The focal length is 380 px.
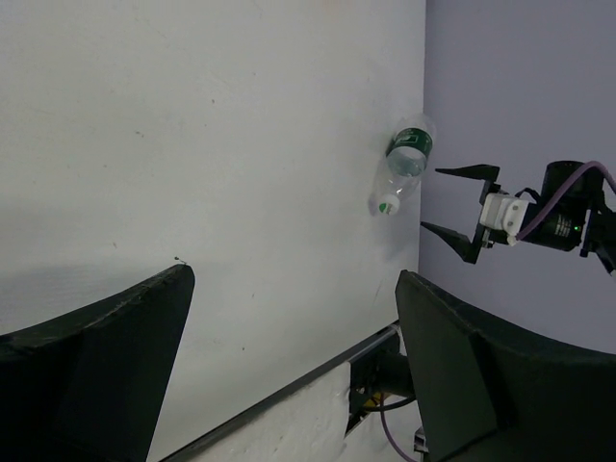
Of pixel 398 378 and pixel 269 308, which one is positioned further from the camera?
pixel 398 378

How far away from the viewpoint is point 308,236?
443mm

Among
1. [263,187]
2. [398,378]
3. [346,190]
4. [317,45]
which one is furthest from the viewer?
[398,378]

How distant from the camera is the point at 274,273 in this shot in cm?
39.2

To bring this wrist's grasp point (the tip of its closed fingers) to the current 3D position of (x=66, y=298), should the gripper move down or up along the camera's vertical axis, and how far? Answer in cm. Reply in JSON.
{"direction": "down", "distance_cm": 2.1}

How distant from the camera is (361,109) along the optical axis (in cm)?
55.4

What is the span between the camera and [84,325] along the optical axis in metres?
0.085

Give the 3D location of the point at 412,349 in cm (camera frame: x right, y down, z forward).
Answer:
(3.5, 3.9, 12.6)

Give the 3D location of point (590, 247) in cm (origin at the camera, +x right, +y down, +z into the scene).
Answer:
(36.7, 1.7, 48.5)

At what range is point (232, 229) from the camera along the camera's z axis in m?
0.337

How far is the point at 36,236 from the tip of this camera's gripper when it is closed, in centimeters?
15.6

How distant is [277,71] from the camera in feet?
1.258

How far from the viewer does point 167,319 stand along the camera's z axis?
4.97 inches

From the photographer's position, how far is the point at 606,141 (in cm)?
68.4

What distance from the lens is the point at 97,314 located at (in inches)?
3.66

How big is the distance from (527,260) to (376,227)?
0.363m

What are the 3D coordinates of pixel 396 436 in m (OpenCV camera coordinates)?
(0.172, 0.395, 0.733)

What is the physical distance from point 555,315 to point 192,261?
731mm

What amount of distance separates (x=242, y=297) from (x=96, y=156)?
0.173 meters

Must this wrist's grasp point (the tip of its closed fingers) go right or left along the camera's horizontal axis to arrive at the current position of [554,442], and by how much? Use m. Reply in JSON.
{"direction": "right", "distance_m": 0.045}

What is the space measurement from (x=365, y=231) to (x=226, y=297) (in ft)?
0.980

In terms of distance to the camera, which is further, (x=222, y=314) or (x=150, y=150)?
(x=222, y=314)

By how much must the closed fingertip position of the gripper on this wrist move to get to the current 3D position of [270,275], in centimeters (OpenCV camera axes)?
(-3.2, 2.5, 23.6)

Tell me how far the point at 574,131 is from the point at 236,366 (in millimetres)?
747

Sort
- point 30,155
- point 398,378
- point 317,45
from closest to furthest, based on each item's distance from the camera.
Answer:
point 30,155
point 317,45
point 398,378

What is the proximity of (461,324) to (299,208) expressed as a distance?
1.126 ft

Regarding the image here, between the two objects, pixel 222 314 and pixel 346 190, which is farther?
pixel 346 190
